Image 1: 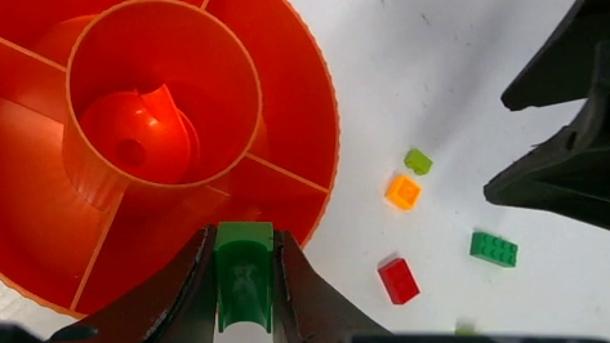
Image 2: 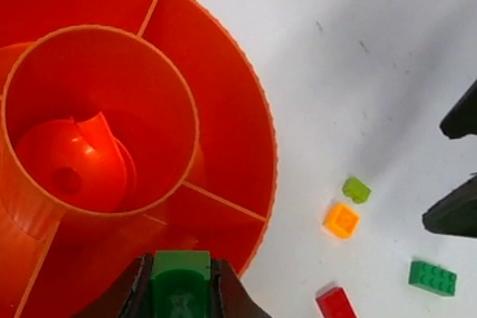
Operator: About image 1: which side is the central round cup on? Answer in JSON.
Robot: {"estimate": "left"}
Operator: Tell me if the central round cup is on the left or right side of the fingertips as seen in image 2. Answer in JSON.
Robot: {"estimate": "left"}
